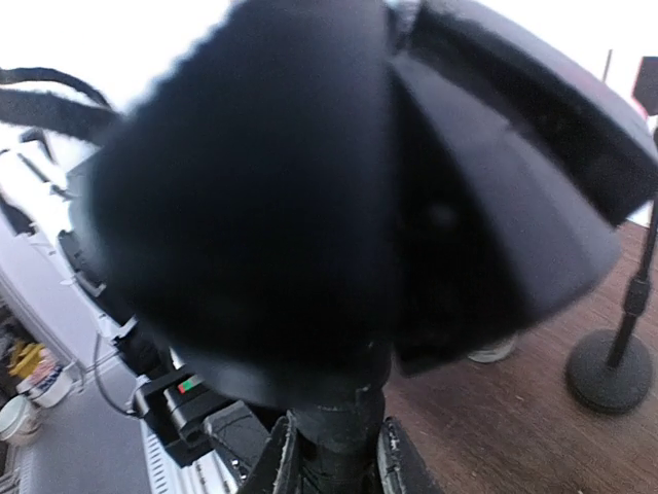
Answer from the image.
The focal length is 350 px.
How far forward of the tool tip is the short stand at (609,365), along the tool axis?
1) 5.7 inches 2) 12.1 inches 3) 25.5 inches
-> 1)
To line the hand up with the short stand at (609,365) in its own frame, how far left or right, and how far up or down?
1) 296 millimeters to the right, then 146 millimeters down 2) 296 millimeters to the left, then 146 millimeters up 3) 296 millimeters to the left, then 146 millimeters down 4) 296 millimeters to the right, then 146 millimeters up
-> 1)
